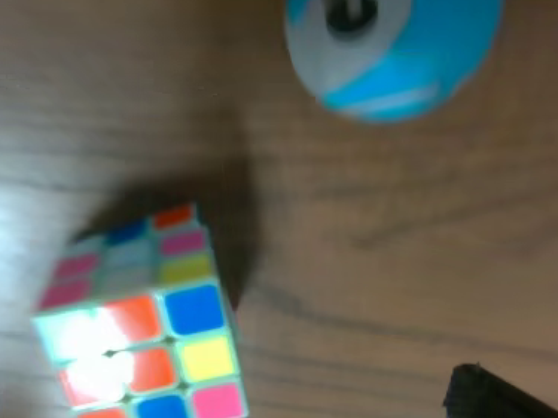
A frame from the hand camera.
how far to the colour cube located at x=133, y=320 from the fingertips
Around 5.3 cm to the colour cube located at x=133, y=320.
